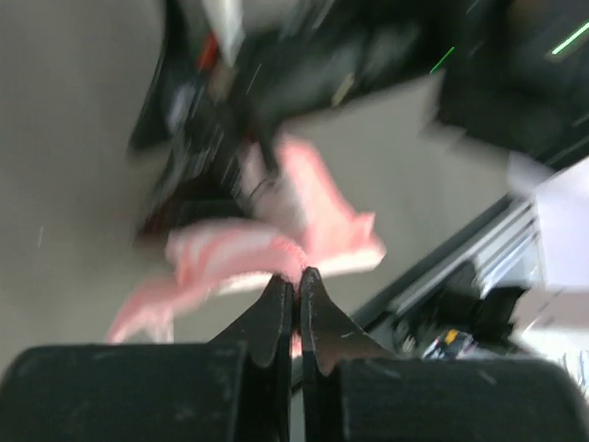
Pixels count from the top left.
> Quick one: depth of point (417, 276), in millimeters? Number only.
557
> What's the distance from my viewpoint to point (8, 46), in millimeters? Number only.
279
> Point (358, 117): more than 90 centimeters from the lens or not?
No
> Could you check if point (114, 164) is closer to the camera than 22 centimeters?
No
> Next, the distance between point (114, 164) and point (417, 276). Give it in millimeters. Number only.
422
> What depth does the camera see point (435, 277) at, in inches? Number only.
22.1
